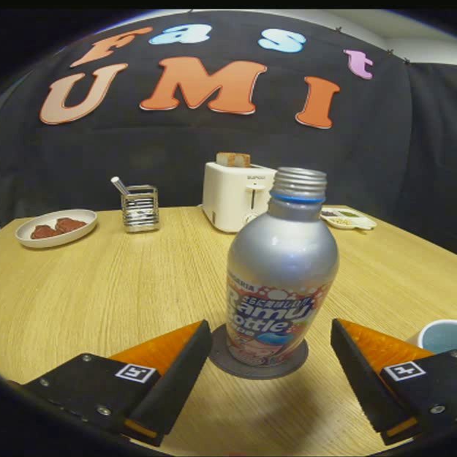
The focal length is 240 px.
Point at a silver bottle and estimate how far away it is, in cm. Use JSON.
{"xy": [280, 277], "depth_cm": 11.7}
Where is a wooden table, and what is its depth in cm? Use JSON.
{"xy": [82, 292], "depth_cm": 22.7}
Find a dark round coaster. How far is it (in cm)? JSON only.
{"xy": [258, 365], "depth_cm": 16.9}
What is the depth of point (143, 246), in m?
0.35
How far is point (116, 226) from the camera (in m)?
0.41
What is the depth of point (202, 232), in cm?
42.6
